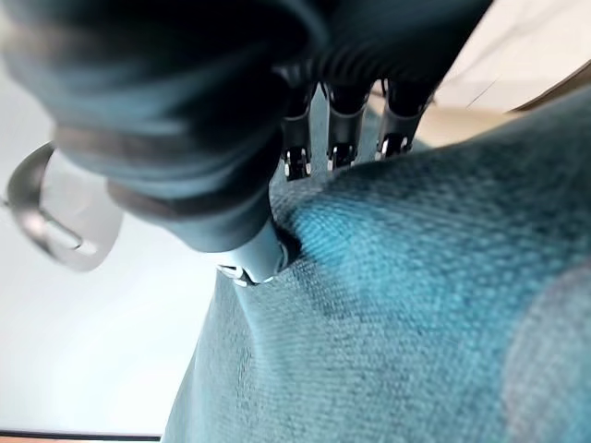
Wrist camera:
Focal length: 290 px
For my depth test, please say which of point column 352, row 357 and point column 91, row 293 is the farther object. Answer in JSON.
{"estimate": "point column 91, row 293"}
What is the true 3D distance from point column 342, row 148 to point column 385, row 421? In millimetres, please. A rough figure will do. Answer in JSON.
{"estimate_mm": 110}
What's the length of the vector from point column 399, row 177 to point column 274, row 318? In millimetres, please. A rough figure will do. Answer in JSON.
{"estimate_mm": 73}
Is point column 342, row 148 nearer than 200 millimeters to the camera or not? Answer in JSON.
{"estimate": true}
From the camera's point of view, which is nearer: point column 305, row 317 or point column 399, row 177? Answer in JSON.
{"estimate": "point column 399, row 177"}
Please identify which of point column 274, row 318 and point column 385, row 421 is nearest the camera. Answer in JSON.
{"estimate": "point column 385, row 421"}
